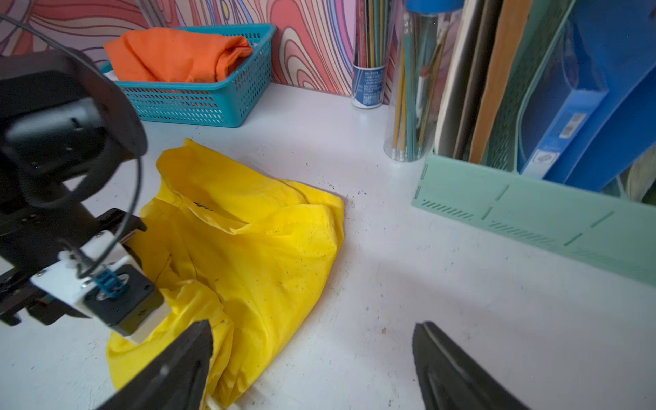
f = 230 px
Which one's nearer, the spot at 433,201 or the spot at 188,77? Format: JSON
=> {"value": "spot at 433,201"}
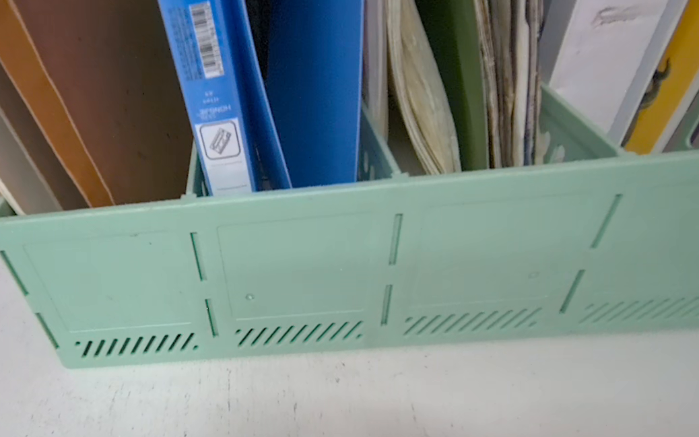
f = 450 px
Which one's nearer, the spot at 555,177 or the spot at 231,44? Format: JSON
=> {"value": "spot at 231,44"}
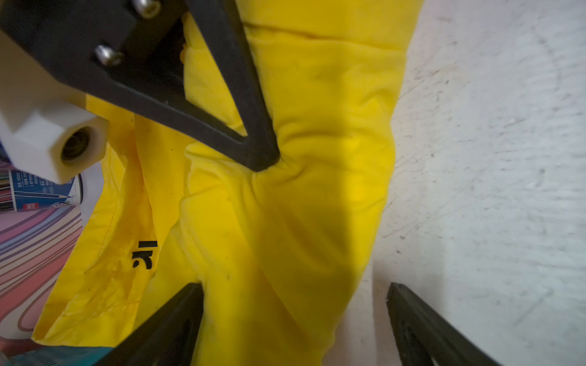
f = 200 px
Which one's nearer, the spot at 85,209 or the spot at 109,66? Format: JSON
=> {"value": "spot at 109,66"}
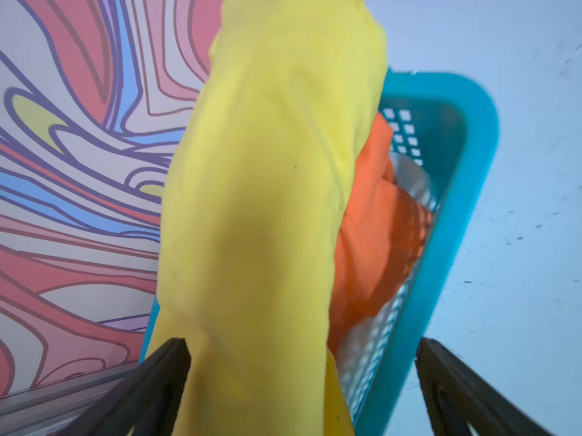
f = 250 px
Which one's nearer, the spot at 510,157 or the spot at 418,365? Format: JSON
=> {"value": "spot at 418,365"}
